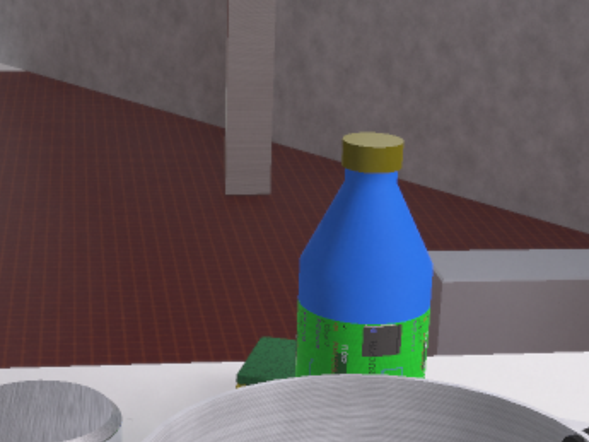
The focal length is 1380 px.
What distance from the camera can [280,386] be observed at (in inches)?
24.51

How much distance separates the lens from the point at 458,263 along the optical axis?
8.070 ft

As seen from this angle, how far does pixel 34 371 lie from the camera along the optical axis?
0.909 meters

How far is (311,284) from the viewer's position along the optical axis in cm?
67.8

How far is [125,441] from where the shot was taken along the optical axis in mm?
815

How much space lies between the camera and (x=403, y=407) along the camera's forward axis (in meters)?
0.633

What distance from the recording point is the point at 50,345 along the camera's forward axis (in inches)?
103.53
